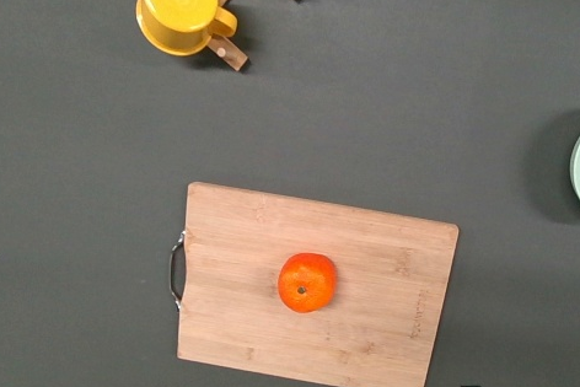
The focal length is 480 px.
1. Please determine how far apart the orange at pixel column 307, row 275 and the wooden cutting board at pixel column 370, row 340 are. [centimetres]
About 13.8 cm
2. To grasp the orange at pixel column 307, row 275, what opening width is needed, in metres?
About 0.066 m
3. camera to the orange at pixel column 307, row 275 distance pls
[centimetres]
About 53.9 cm
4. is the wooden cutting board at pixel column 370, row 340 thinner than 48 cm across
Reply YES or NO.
YES
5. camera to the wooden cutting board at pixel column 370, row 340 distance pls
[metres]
About 0.613 m
